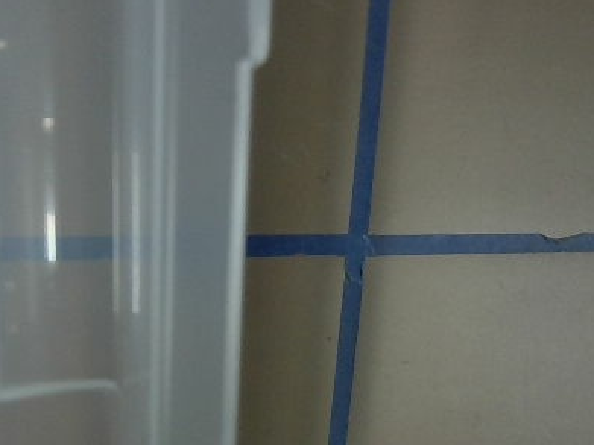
point (254, 381) camera depth: 0.322 m.
point (8, 190) depth from viewpoint: 0.270 m.
point (8, 190) to point (520, 126) straight line: 0.232 m.
nearer the camera, point (17, 178) or point (520, 126): Point (17, 178).
